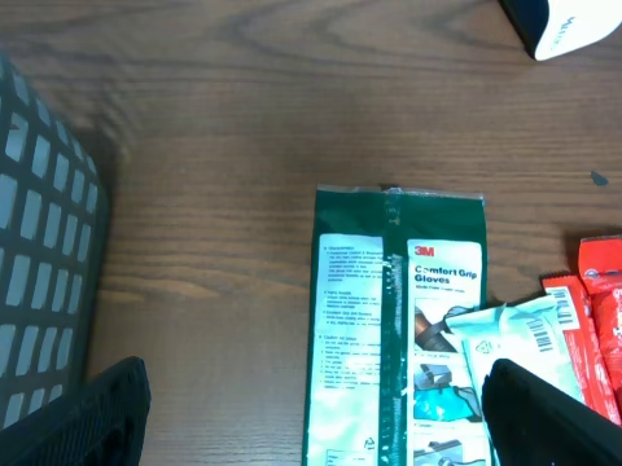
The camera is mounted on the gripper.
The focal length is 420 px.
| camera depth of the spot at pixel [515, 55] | 39.1 centimetres |
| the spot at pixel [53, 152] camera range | 25.5 centimetres |
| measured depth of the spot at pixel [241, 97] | 38.6 centimetres |
